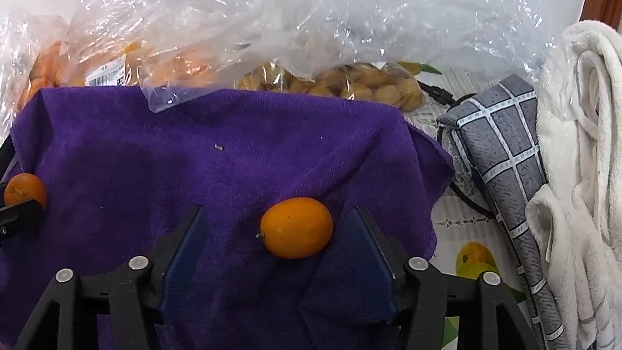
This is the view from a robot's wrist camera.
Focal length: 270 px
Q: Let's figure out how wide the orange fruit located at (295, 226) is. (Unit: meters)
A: Approx. 0.036 meters.
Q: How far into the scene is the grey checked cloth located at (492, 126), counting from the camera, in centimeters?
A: Approx. 14.8 centimeters.
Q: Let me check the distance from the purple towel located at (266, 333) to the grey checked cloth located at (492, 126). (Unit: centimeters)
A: Approx. 19.4 centimeters.
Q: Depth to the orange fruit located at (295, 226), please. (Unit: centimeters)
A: Approx. 12.1 centimeters.
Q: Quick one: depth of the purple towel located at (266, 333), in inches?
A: Approx. 4.2 inches.
